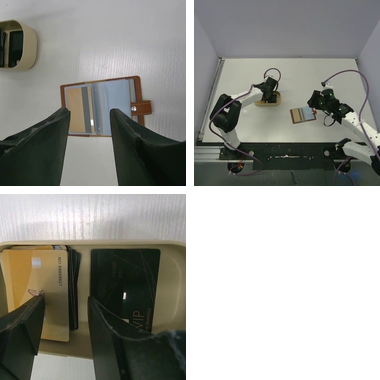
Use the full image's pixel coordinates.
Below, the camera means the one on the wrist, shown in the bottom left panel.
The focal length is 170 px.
Question: aligned with the gold card at [35, 291] within 5 cm? Write 1 for yes and 0 for no.
Answer: 1

Question: Quick one: is the black card at [124, 285] leftward of the tool tip? Write 1 for yes and 0 for no.
Answer: 0

Question: Give me the fingertip distance to the tan tray at [184, 287]. I need it in cm. No need to be exact. Leave out the unit.
Answer: 11

